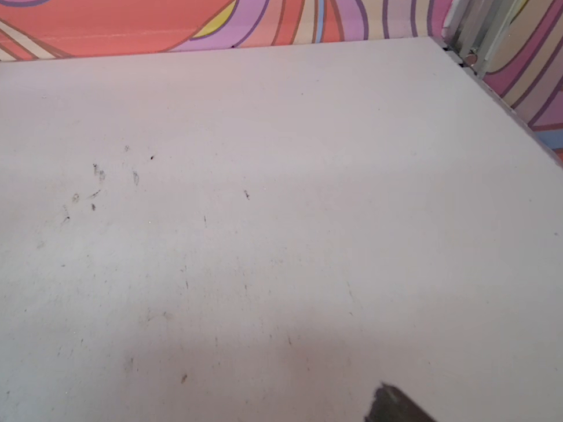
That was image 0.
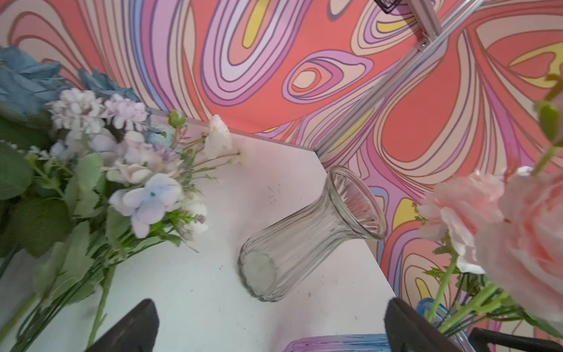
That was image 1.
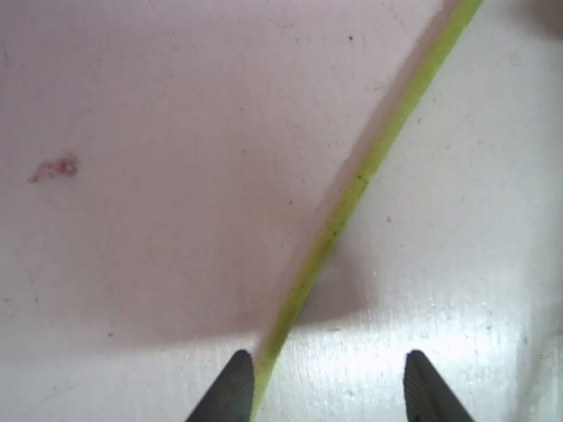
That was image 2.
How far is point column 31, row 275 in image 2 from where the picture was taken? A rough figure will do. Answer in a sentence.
The camera sees point column 31, row 275 in image 2 at a depth of 5 inches.
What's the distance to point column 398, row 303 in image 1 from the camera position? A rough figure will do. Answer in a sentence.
The image puts point column 398, row 303 in image 1 at a depth of 3 inches.
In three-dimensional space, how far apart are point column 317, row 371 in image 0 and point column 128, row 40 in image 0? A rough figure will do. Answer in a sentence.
The straight-line distance between point column 317, row 371 in image 0 and point column 128, row 40 in image 0 is 13 inches.
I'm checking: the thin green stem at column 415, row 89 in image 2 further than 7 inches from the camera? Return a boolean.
false
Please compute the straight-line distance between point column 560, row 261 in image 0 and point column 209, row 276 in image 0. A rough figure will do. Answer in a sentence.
distance from point column 560, row 261 in image 0 to point column 209, row 276 in image 0 is roughly 7 inches
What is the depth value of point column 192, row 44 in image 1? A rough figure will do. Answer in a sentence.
The estimated depth of point column 192, row 44 in image 1 from the camera is 17 inches.
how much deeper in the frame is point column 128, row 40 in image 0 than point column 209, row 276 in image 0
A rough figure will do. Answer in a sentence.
Compared with point column 209, row 276 in image 0, point column 128, row 40 in image 0 is farther from the lens by 6 inches.
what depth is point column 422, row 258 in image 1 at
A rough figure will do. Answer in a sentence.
Point column 422, row 258 in image 1 lies at roughly 26 inches from the camera.
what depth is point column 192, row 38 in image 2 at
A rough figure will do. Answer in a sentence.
Point column 192, row 38 in image 2 lies at roughly 4 inches from the camera.
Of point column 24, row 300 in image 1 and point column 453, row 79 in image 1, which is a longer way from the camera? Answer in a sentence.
Seen from the camera, of point column 24, row 300 in image 1 and point column 453, row 79 in image 1 the further one is point column 453, row 79 in image 1.
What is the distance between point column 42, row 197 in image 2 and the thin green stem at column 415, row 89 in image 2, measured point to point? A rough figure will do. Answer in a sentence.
The 3D distance between point column 42, row 197 in image 2 and the thin green stem at column 415, row 89 in image 2 comes to 5 inches.
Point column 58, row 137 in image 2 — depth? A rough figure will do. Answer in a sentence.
The camera is separated from point column 58, row 137 in image 2 by 4 inches.
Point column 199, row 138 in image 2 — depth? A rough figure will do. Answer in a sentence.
Judging by eye, point column 199, row 138 in image 2 is 4 inches from the camera.
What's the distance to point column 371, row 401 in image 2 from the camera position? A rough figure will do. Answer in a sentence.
Relative to the camera, point column 371, row 401 in image 2 sits at a depth of 5 inches.
